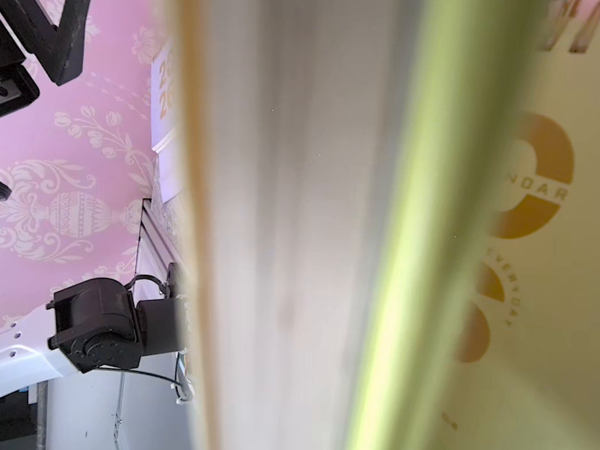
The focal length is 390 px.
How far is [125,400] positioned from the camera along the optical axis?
0.815 meters

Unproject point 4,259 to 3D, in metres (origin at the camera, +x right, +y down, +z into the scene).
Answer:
(-0.502, 0.056, 0.625)

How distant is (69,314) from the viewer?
1.291 feet

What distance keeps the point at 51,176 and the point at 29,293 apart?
210 millimetres

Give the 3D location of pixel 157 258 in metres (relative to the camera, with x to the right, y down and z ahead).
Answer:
(-0.238, 0.053, 0.632)

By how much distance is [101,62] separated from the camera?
0.606 metres

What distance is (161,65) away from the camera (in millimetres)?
583

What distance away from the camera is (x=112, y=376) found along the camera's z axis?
0.864m

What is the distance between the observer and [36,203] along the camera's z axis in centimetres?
62.2

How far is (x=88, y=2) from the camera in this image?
0.203 m

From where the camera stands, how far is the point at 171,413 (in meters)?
0.559

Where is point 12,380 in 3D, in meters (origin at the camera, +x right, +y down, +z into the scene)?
(-0.290, 0.147, 0.365)

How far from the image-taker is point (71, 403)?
840 millimetres

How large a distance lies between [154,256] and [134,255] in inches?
5.12

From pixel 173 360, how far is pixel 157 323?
4.10 inches
